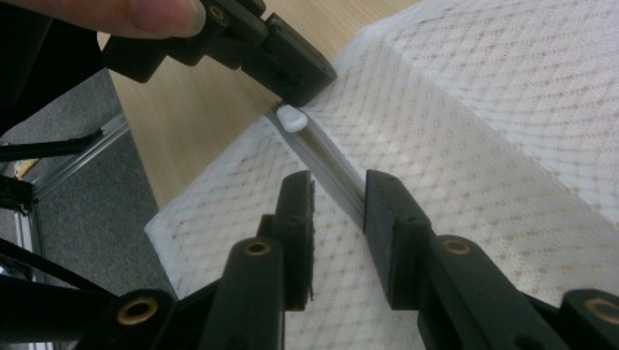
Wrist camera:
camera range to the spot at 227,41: 11.3 cm.
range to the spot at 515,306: 5.2 cm.
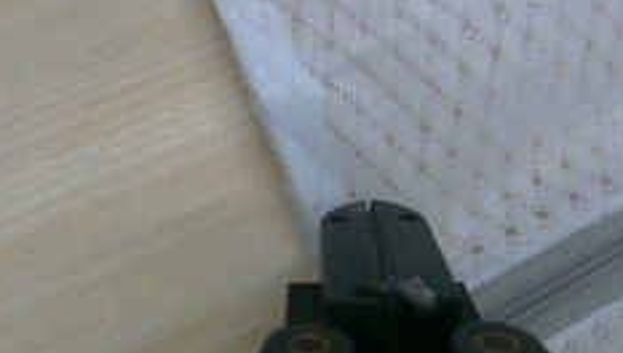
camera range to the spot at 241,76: 12.8 cm.
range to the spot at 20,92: 11.8 cm.
